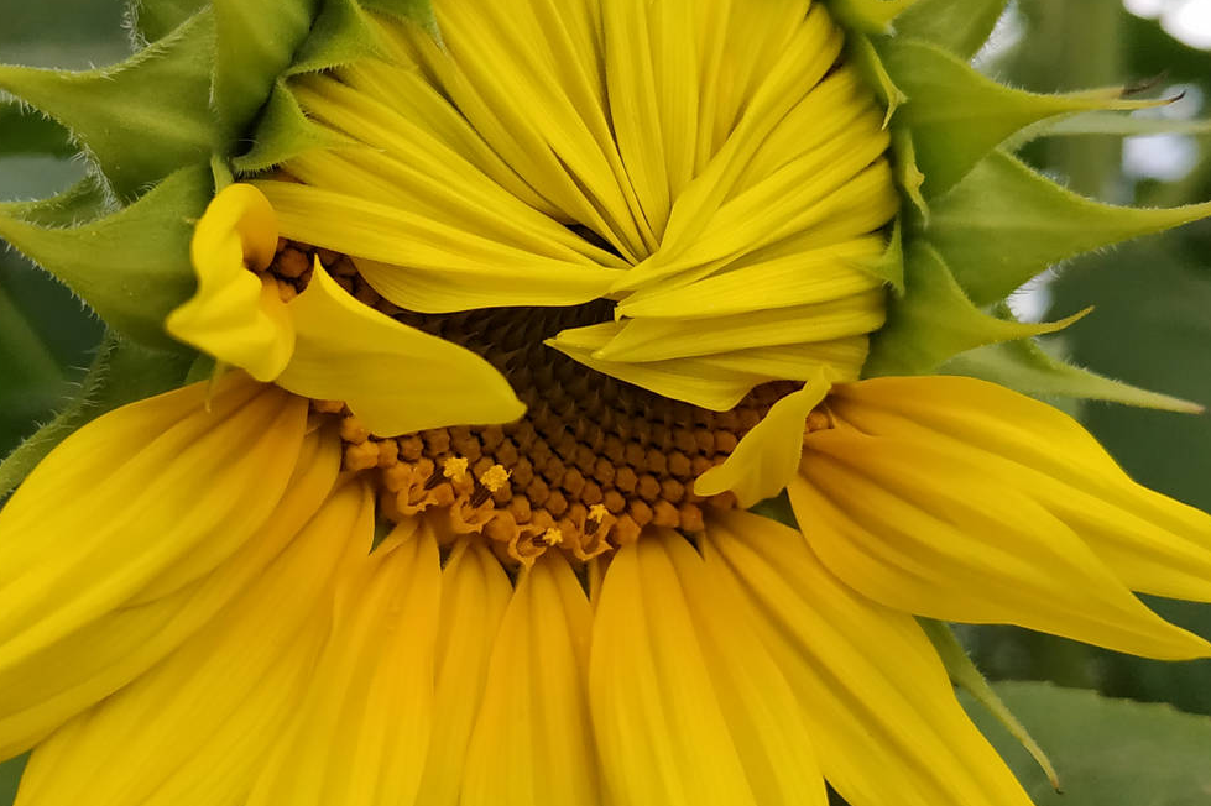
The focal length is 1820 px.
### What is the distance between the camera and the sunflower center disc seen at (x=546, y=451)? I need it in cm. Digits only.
26

